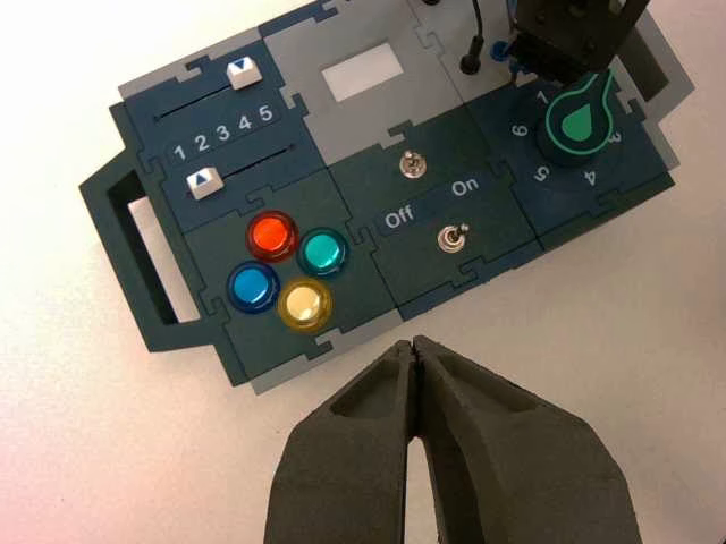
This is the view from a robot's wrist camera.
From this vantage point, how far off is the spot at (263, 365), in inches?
11.7 in
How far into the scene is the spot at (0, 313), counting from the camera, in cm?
37.1 cm
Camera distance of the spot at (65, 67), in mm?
393 mm
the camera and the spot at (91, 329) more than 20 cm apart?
yes
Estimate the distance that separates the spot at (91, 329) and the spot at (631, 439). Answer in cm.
41.9 cm
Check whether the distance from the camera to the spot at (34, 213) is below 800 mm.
yes
